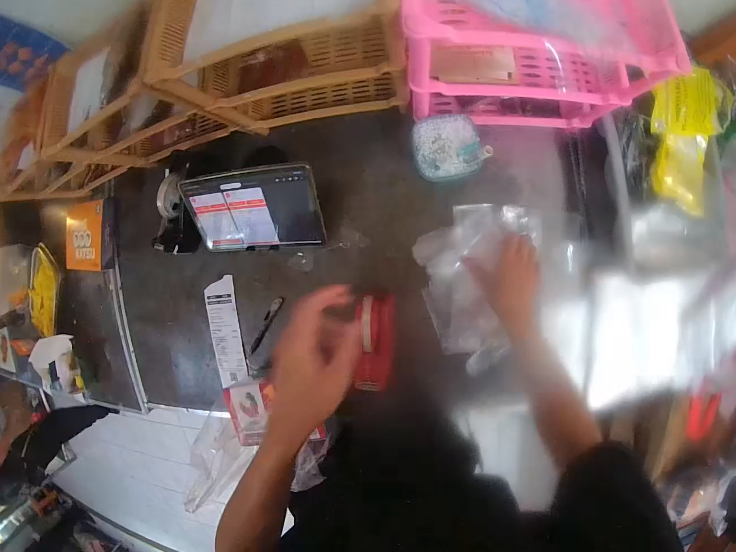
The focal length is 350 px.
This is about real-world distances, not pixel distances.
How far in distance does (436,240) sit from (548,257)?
0.20 m

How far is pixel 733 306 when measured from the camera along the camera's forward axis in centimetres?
44.3

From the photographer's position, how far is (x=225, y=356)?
0.68 m

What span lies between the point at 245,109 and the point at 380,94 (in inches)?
9.48

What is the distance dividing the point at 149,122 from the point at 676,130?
0.91m

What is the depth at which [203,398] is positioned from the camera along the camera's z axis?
2.298 ft

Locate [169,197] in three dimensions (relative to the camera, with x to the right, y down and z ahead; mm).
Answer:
(-370, -145, 549)

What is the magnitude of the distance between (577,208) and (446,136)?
0.882 feet

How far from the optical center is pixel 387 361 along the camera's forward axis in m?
0.60

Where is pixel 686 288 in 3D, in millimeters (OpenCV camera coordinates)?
(598, 14, 448)

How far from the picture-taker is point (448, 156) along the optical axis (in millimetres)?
477

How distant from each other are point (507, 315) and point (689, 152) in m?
0.47

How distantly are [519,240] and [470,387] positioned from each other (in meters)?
0.27

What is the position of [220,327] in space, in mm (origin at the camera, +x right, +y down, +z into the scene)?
(-312, 101, 670)

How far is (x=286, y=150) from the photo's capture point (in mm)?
610

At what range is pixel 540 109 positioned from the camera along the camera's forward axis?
0.51 m

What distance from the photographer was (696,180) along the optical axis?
39.0 cm

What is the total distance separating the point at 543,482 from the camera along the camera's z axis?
37.1 cm
